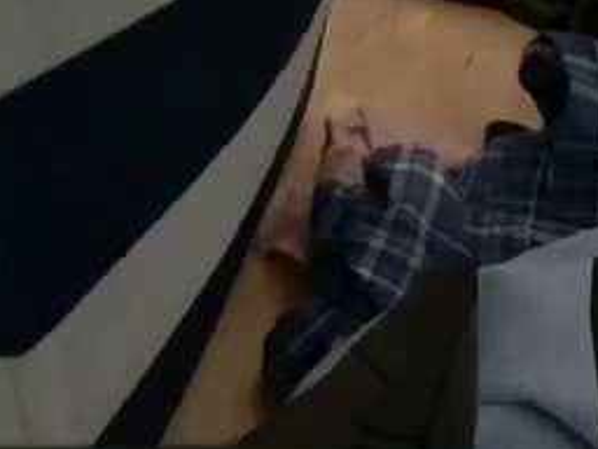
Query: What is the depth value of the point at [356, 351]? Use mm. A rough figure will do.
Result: about 77 millimetres
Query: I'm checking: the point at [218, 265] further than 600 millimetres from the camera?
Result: no
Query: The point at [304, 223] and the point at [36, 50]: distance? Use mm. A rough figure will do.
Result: about 289 millimetres
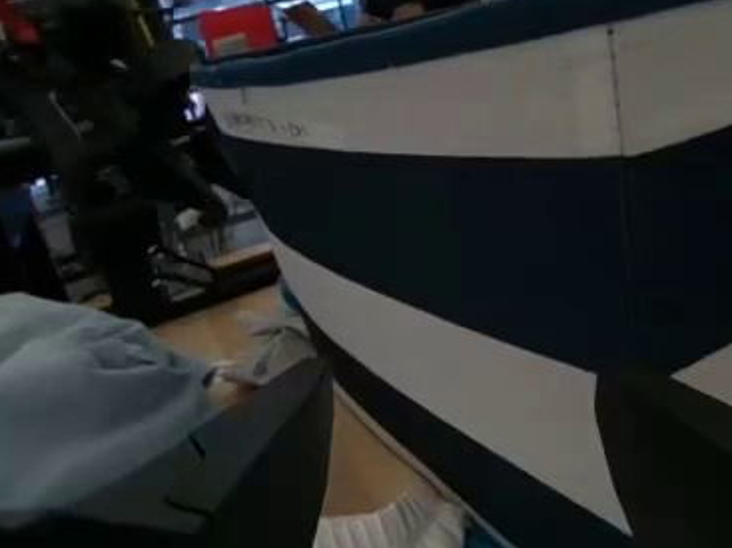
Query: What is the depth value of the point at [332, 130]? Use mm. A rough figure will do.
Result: about 230 millimetres
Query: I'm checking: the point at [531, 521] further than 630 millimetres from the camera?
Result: no
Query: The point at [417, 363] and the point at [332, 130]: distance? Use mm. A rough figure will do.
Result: about 107 millimetres
